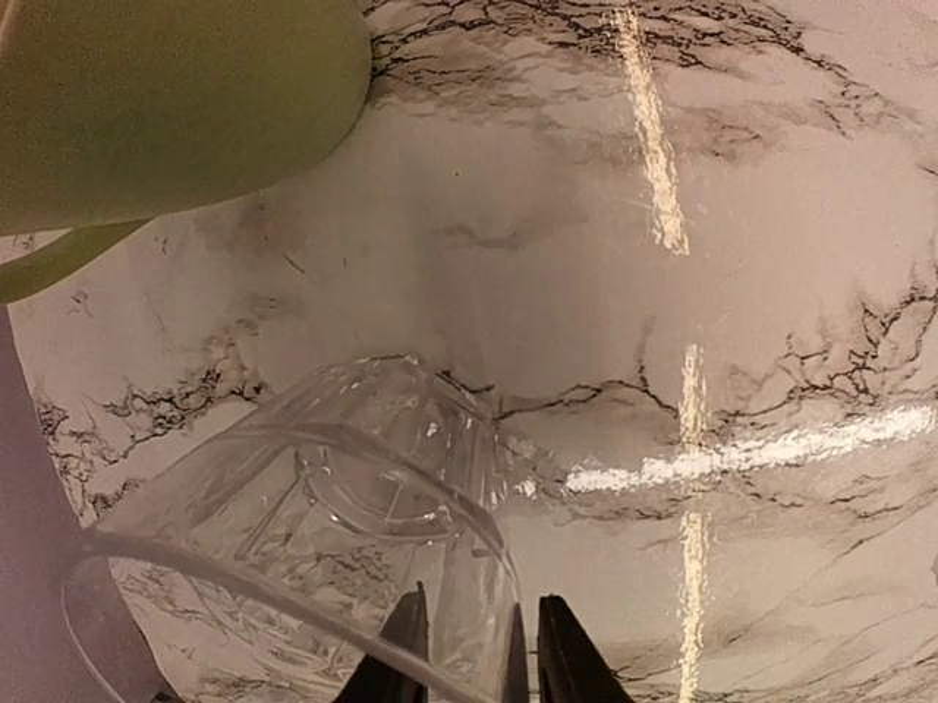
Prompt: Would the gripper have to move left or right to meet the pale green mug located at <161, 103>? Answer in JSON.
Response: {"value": "left"}

